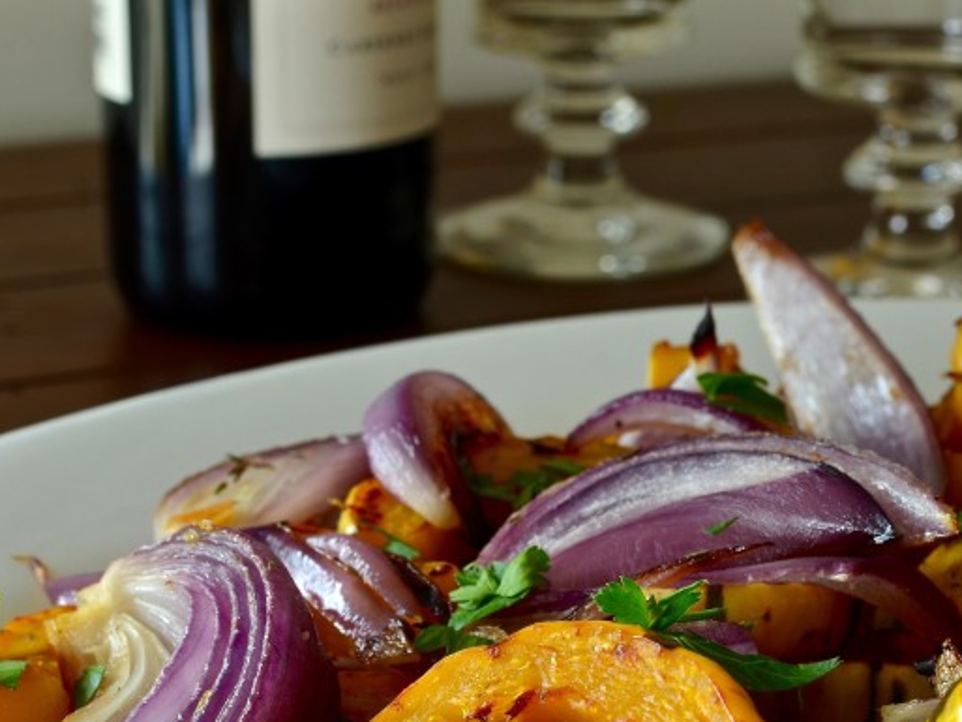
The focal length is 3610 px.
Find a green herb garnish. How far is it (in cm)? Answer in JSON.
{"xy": [689, 612], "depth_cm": 53.3}
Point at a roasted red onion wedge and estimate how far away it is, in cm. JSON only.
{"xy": [717, 507], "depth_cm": 56.0}
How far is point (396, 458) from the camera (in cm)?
60.9
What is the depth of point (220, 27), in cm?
80.6
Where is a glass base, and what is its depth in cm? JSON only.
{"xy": [580, 239], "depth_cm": 96.8}
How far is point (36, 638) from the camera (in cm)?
57.8
